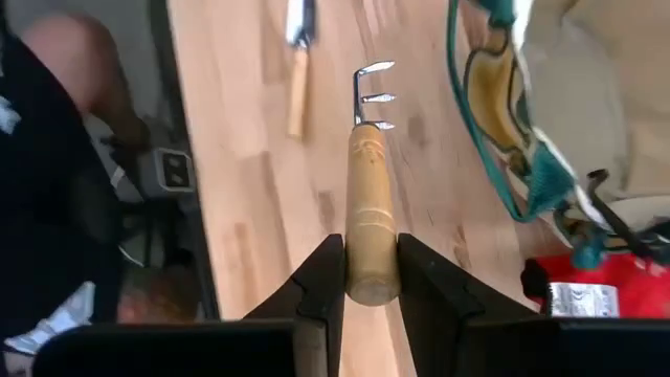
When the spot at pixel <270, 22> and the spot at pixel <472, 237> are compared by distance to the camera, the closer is the spot at pixel <472, 237>.
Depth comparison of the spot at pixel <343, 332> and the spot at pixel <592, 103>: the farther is the spot at pixel <343, 332>.
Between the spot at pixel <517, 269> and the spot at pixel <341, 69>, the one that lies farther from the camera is the spot at pixel <341, 69>.
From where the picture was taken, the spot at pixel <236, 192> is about 37.9 cm away.
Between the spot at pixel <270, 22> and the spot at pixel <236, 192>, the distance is 19.2 cm.
